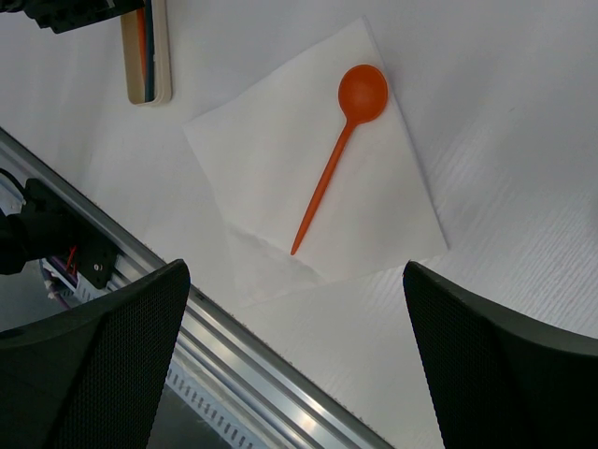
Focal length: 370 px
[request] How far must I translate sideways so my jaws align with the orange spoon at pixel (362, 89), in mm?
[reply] right 50 millimeters
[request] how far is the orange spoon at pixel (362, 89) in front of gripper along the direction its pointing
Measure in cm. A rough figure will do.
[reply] approx. 18 centimeters
